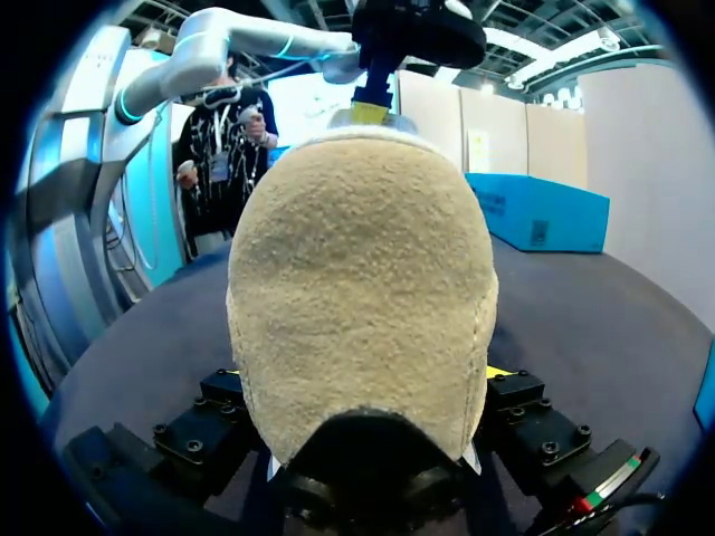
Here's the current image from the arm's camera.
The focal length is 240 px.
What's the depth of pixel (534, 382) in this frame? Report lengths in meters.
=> Approximately 0.064 meters.
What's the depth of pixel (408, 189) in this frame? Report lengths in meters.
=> Approximately 0.052 meters.
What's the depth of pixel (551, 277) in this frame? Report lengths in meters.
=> Approximately 0.270 meters.
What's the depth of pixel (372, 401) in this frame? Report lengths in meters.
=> Approximately 0.049 meters.
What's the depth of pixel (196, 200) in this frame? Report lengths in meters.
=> Approximately 0.737 meters.
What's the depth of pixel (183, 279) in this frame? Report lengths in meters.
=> Approximately 0.294 meters.
